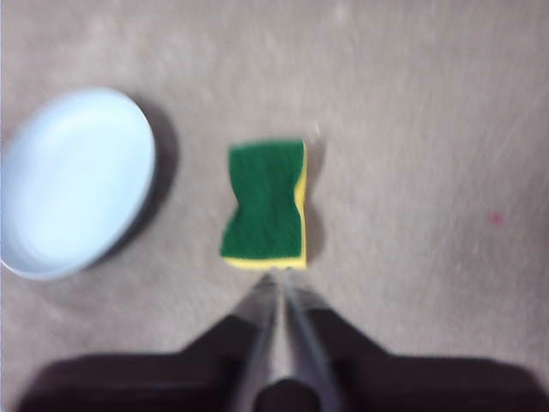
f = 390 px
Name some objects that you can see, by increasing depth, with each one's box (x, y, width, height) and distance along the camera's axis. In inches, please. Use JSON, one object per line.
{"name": "green and yellow sponge", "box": [220, 140, 87, 130], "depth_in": 11.6}
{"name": "light blue plate", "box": [1, 88, 154, 192], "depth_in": 16.2}

